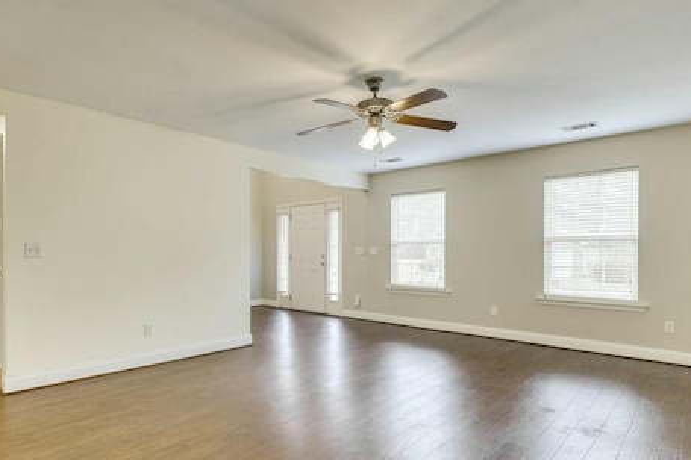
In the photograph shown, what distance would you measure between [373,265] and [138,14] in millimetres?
5542

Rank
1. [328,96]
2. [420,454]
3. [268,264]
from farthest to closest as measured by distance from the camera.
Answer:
[268,264], [328,96], [420,454]

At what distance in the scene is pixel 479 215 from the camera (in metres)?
6.23

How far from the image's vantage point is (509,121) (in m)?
4.61

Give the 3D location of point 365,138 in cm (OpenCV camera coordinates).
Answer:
(15, -72, 355)

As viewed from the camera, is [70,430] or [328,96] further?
[328,96]

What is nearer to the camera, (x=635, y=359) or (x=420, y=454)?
(x=420, y=454)

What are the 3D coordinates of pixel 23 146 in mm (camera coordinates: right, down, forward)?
(-2705, -706, 3390)

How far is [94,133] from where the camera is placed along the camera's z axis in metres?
3.86

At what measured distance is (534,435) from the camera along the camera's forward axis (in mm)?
2823

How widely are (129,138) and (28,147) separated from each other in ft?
3.00

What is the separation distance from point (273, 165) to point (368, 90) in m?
2.34

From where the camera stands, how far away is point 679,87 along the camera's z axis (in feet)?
12.6

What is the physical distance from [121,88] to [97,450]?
2698mm

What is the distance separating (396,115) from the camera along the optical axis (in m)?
3.60

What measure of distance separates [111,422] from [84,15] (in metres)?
2.56

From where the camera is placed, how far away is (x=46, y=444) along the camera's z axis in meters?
2.36

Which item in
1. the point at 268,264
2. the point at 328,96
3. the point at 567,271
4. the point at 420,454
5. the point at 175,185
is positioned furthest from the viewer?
the point at 268,264

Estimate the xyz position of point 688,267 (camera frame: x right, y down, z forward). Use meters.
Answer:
(3.47, 0.40, 4.77)

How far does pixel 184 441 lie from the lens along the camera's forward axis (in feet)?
8.22

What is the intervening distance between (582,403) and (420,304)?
3.34m

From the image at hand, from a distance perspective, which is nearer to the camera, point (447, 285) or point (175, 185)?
point (175, 185)

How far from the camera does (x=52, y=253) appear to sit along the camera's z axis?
3500 millimetres
